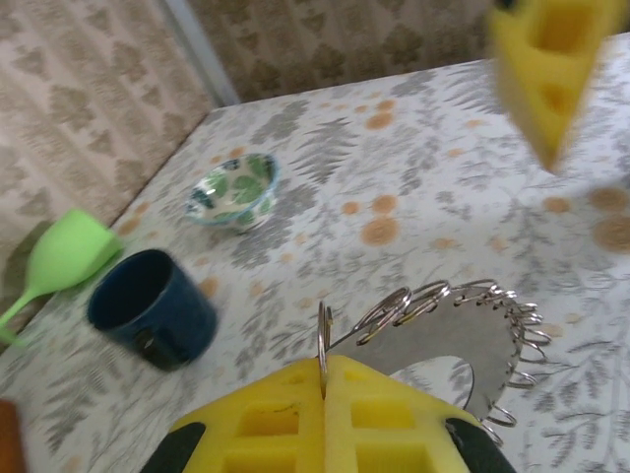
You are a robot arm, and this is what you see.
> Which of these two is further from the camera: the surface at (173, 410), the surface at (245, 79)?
The surface at (245, 79).
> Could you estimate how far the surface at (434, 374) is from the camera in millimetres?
279 millimetres.
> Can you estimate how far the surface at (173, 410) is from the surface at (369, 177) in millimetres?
320 millimetres.
